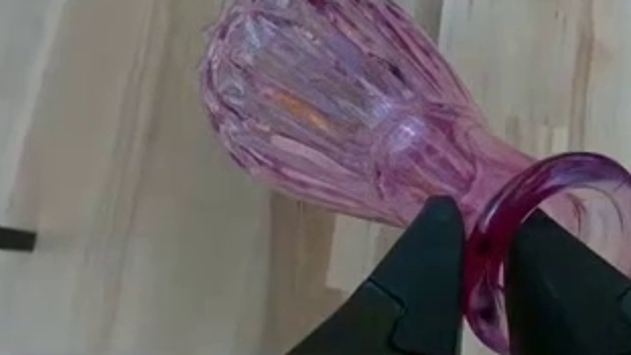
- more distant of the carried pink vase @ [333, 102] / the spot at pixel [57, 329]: spot at pixel [57, 329]
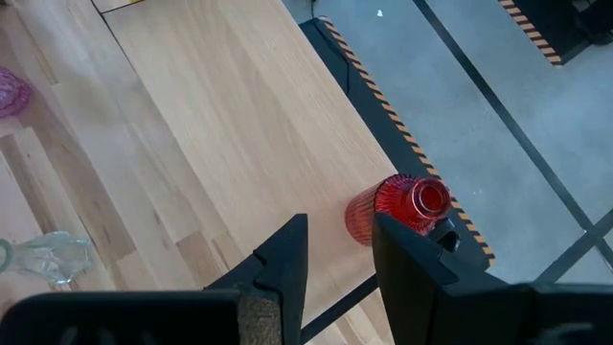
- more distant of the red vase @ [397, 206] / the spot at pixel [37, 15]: spot at pixel [37, 15]
